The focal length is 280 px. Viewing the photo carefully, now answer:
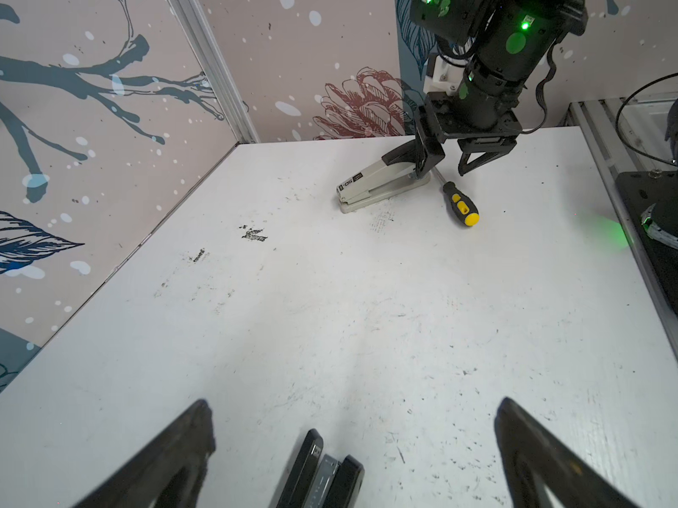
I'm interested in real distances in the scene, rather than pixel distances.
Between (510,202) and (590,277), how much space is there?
13.2 centimetres

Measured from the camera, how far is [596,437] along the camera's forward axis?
20.8cm

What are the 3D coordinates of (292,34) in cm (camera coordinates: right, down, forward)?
(-9.1, -41.1, 56.6)

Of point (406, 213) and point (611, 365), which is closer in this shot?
point (611, 365)

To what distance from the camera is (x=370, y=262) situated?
37.3cm

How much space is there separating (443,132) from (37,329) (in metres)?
0.623

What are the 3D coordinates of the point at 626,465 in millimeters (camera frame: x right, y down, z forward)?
(203, 139, 195)

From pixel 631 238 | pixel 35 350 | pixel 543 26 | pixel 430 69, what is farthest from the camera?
pixel 35 350

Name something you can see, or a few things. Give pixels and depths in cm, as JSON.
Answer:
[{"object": "slim black stapler", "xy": [320, 475], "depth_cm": 22.3}]

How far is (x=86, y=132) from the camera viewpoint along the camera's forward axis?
19.05 inches

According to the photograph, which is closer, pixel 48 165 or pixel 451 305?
pixel 451 305

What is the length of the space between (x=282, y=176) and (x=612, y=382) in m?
0.539

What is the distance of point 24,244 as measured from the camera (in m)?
0.430

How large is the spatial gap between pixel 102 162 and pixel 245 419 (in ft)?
1.611

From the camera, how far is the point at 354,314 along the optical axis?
328mm

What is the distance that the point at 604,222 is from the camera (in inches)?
12.72

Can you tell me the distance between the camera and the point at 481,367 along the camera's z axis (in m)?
0.259

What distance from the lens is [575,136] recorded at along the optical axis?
0.434 meters
